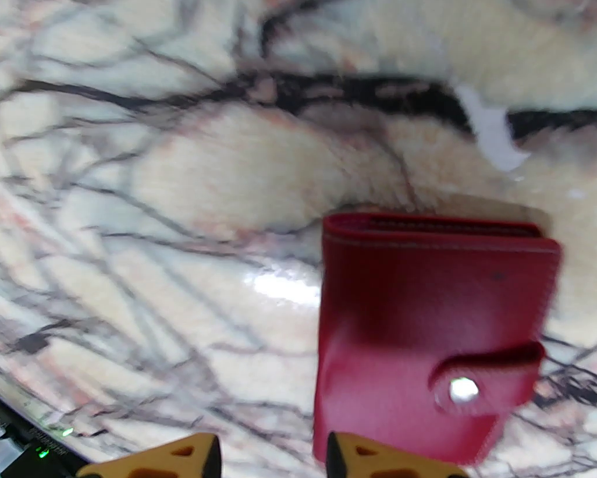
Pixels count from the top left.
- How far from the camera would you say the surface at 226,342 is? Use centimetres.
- roughly 15.4 cm
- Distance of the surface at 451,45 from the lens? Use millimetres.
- roughly 98 mm
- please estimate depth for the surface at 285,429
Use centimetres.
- roughly 16.2 cm
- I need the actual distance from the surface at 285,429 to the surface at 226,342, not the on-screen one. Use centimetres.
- roughly 5.1 cm
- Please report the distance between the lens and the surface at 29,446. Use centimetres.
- roughly 24.7 cm
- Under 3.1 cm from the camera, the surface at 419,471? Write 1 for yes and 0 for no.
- 0
